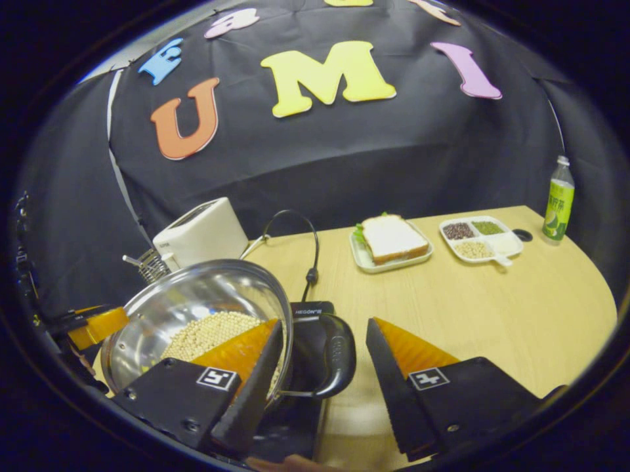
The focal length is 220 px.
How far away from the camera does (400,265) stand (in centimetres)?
35.3

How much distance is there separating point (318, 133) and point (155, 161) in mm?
576

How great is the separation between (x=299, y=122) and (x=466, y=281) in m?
0.611

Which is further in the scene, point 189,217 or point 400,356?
point 189,217

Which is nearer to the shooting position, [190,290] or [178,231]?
[190,290]

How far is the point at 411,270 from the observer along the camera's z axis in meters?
0.345

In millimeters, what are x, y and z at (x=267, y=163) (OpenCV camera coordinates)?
(-146, -251, 602)

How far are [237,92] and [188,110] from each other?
17.8 cm

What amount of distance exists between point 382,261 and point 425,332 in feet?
0.544

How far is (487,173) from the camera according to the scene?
49.3 centimetres

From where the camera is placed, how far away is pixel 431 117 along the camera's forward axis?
0.460 metres

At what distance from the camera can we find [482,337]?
0.179 metres

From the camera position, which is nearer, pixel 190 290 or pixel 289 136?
pixel 190 290

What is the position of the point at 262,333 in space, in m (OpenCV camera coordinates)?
(-0.035, 0.073, 0.123)

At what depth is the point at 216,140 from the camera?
0.562 meters

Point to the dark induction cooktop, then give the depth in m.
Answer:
[312, 338], 0.212 m

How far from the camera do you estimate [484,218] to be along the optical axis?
386mm

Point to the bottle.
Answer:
(559, 202)

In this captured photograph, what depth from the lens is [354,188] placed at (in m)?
0.615
